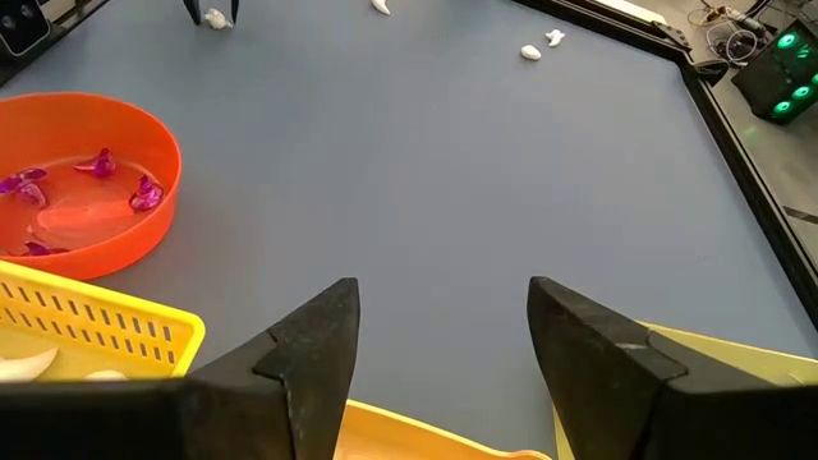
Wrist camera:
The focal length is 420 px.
Ignoring sideways offset, the orange bowl at (88, 192) is ahead of the fingertips along the gripper's pointing direction by 6.3 inches.
To center on the orange bowl at (88, 192), the arm must translate left.
